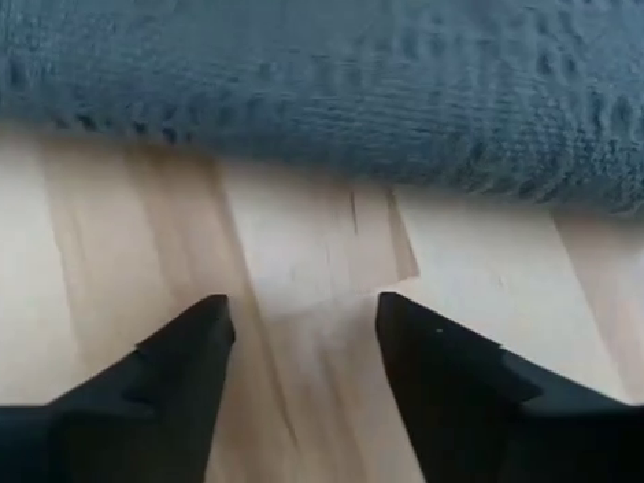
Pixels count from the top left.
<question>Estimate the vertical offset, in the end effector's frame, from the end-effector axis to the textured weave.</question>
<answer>up 5.2 centimetres</answer>
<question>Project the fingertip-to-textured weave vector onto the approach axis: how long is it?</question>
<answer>0.5 centimetres</answer>
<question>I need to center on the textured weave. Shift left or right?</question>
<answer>right</answer>
